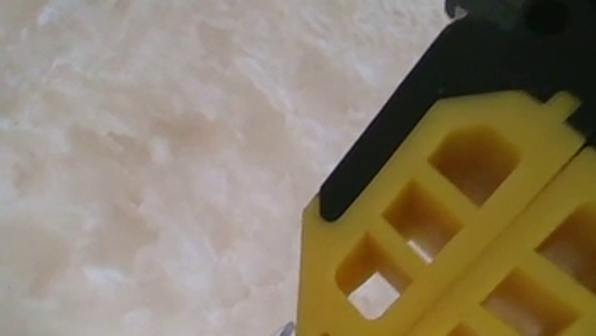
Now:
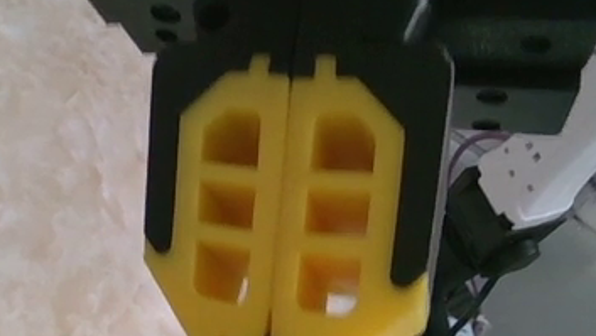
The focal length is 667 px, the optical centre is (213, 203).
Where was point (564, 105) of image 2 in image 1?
moved
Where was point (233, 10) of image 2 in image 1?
moved
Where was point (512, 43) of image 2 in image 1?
moved
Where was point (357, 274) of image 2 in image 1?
moved
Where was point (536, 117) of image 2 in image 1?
moved
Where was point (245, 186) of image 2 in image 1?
moved
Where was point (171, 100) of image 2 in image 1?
moved
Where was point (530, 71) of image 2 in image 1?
moved
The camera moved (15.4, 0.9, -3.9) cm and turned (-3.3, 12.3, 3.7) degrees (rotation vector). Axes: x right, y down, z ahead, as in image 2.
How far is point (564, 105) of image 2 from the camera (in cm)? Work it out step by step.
Match in image 1: it moved, so can't triangulate
Depth ≈ 14.1 cm
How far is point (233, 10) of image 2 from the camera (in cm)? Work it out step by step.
Match in image 1: it moved, so can't triangulate
Depth ≈ 12.1 cm
